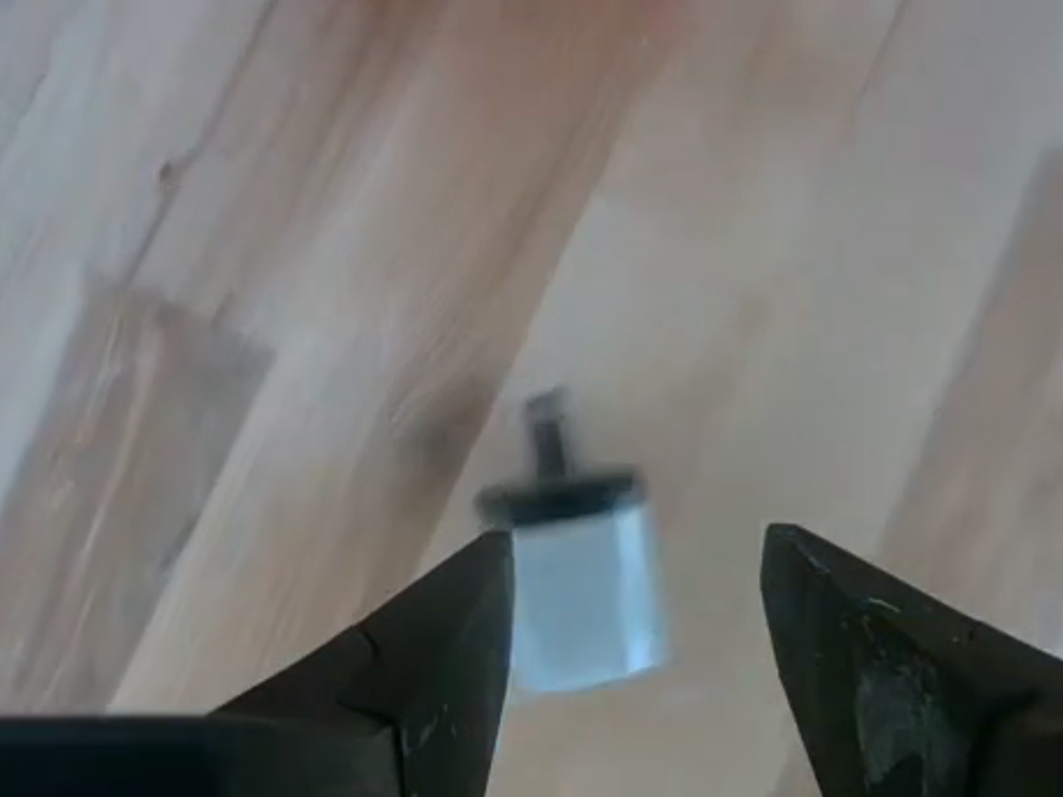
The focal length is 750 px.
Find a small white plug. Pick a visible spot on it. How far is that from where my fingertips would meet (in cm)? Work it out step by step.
Where the fingertips would meet: pixel (649, 555), depth ~ 11.0 cm
Small white plug: pixel (580, 596), depth ~ 12.6 cm
Ahead = object depth - fingertip depth = 12.6 - 11.0 = 1.6 cm
Right of the fingertips ~ -1.0 cm
Down from the fingertips ~ 1.0 cm
Total distance = sqrt(ahead**2 + right**2 + down**2) = sqrt(1.6**2 + (-1.0)**2 + 1.0**2) = 2.1 cm
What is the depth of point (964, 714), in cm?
6.0
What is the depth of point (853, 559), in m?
0.09
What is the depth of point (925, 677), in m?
0.07
